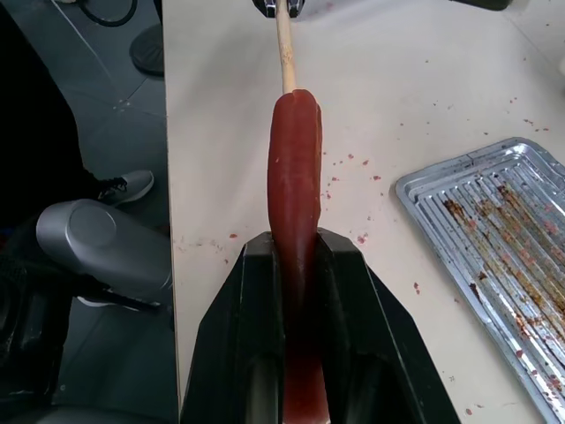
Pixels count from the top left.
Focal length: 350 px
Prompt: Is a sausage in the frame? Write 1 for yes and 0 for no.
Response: 1

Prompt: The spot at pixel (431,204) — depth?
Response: 27.5 centimetres.

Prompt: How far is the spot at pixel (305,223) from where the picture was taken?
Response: 8.6 centimetres.

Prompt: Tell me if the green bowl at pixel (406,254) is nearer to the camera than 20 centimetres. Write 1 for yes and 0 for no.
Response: This photo doesn't show any green bowl.

